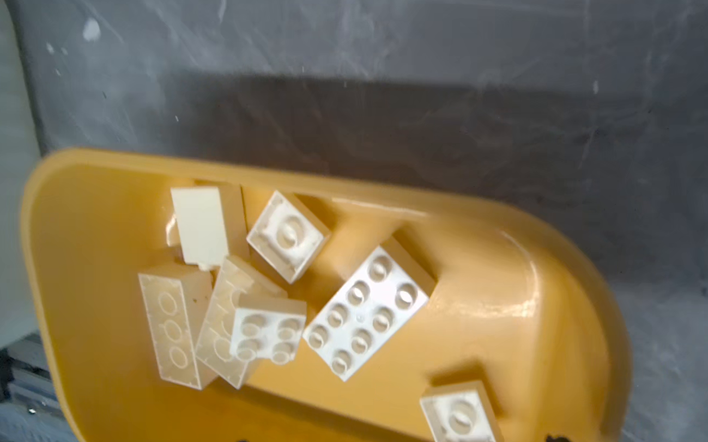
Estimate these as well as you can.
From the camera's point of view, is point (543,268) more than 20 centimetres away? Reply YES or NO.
NO
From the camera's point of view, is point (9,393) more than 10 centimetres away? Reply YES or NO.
YES
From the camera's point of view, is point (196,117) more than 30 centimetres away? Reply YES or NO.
NO
